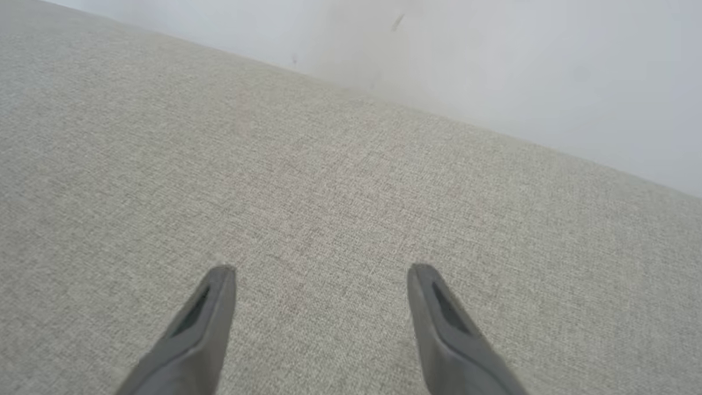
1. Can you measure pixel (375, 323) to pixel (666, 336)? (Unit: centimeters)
11.4 cm
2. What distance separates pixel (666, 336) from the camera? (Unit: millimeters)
165 mm
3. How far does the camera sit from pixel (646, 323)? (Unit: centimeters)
16.9 cm
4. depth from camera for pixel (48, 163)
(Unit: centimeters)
19.5 cm
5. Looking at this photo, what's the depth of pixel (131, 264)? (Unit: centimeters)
15.7 cm
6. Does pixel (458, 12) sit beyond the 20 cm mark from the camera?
Yes
